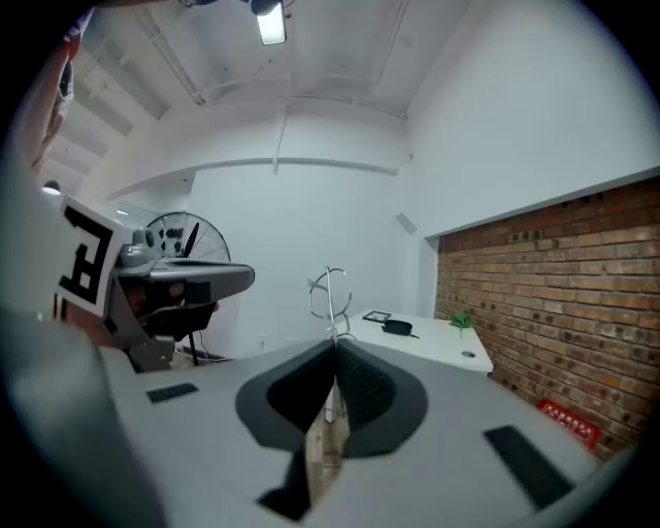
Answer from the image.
Checking the spot at pixel <367, 311> against the spot at pixel <384, 167>, the farther from the camera turns out to be the spot at pixel <384, 167>.
The depth of the spot at pixel <385, 146> is one hundred forty-one centimetres.
Weighing the spot at pixel <432, 217> against the spot at pixel <461, 277> for camera distance, the nearer is the spot at pixel <461, 277>.
In camera coordinates, the spot at pixel <369, 324> has a depth of ninety-two centimetres.
